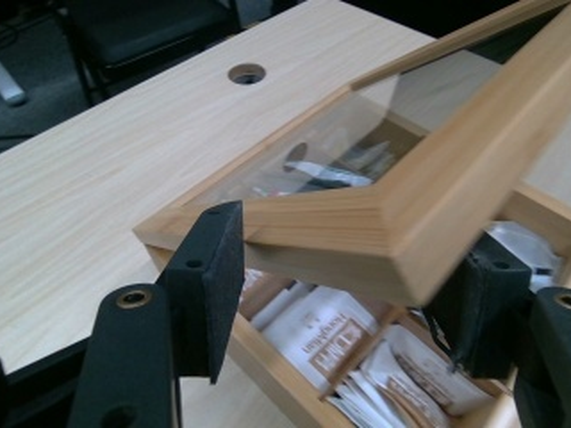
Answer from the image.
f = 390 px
does the camera sit more than 0.3 m from the tea bags located at [322, 334]
Yes or no? Don't guess: give "None" if it isn't shown. no
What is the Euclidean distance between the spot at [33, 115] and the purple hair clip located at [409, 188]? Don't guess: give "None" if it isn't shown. None
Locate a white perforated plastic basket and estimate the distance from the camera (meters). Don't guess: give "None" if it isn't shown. None
